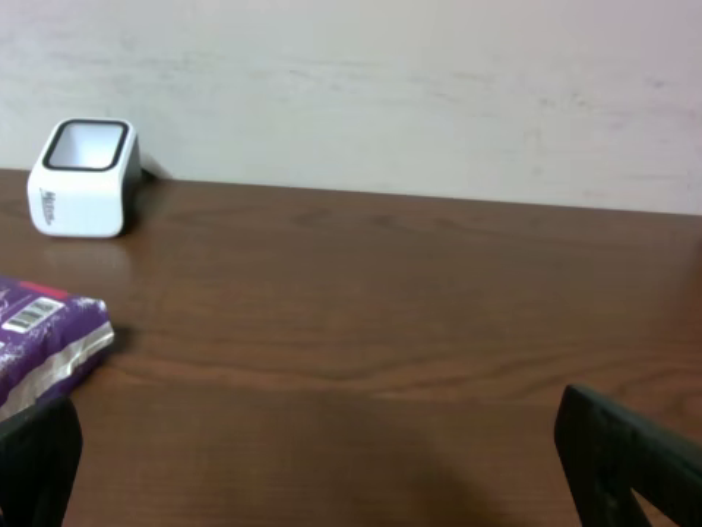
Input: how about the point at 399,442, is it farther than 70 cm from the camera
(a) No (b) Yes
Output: (a)
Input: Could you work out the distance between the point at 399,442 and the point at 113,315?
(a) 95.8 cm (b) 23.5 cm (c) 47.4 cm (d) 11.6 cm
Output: (b)
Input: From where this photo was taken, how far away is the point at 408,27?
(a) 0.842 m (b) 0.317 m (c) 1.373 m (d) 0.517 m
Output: (d)
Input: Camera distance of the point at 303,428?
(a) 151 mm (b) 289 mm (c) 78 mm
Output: (b)
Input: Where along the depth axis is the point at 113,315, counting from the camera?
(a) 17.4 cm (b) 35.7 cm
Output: (b)
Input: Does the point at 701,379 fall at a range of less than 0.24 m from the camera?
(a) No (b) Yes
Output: (a)
